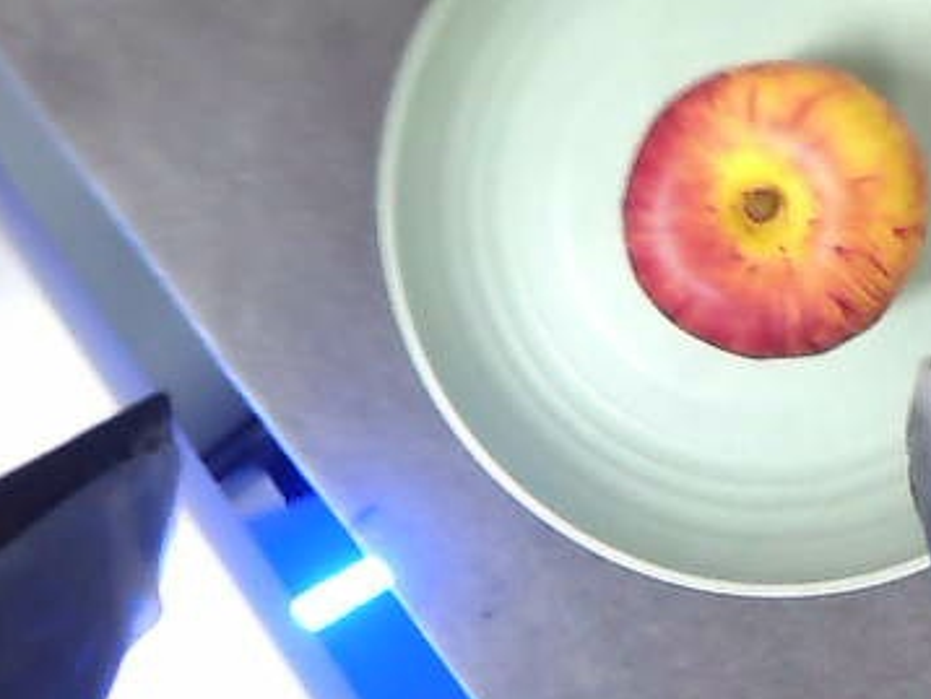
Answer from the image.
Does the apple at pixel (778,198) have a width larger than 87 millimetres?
no
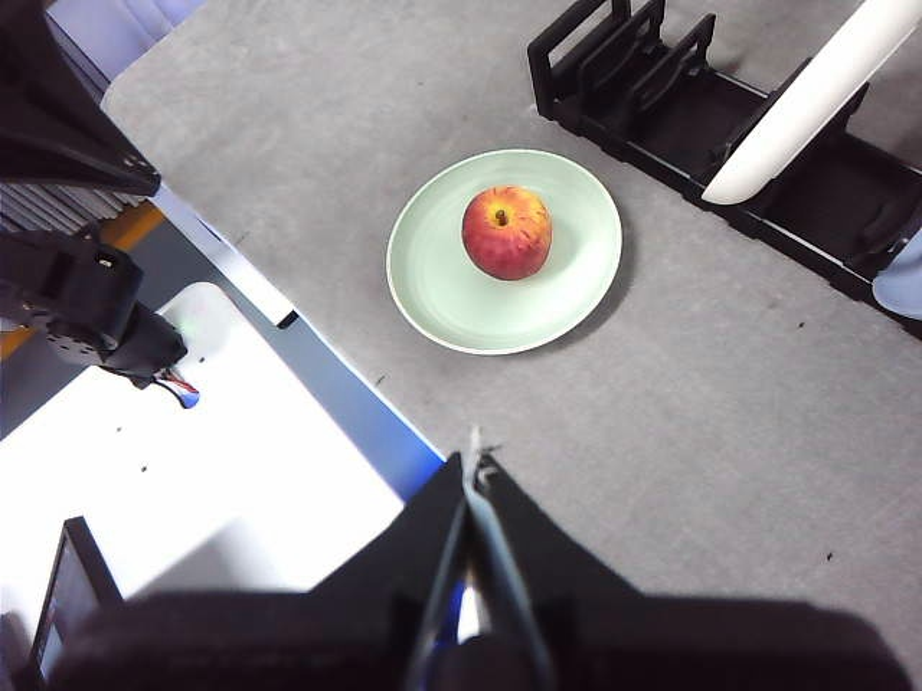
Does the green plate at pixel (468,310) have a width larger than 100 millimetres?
yes
